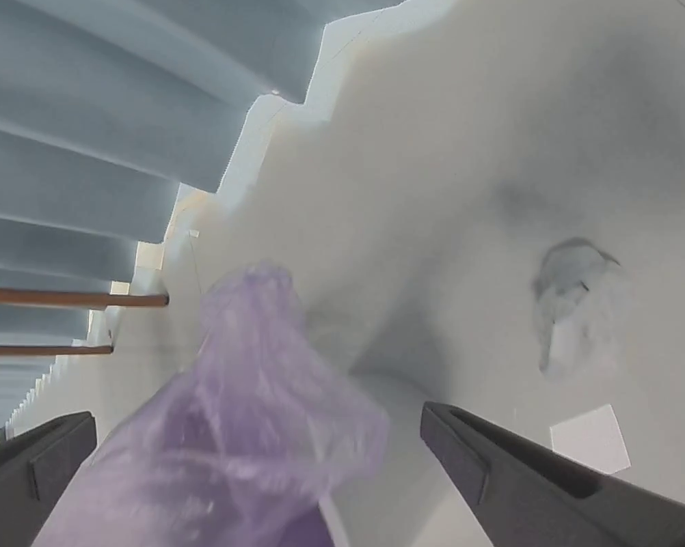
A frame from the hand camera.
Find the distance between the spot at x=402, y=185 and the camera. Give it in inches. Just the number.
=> 16.0
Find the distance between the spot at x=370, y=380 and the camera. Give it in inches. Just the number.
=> 15.9
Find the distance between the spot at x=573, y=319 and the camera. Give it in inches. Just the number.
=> 9.4
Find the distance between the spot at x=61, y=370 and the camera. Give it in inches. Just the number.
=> 45.0
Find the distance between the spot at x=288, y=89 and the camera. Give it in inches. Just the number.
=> 17.3
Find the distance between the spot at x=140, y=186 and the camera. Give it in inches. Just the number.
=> 22.3
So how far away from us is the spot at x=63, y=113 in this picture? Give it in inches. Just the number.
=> 12.6
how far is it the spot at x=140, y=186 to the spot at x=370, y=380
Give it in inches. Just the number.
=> 20.1
